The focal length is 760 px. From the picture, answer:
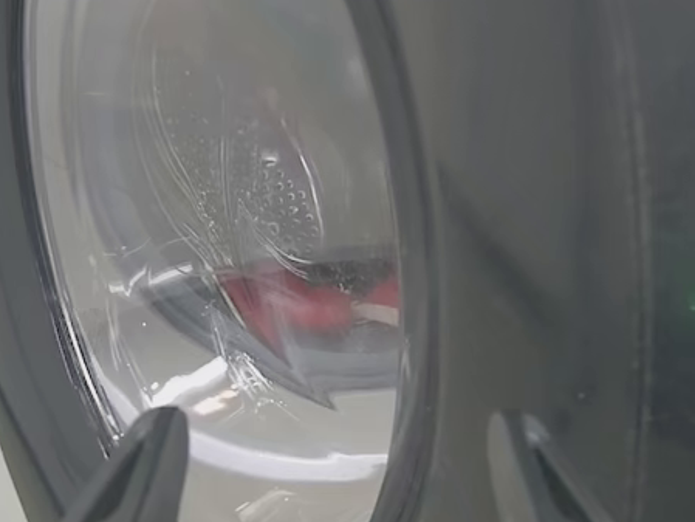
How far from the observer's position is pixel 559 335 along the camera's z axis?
11.5cm

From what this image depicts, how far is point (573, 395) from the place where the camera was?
114mm

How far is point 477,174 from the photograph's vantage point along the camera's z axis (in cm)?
12.3

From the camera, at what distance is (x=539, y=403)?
0.395 ft

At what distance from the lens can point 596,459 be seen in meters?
0.11
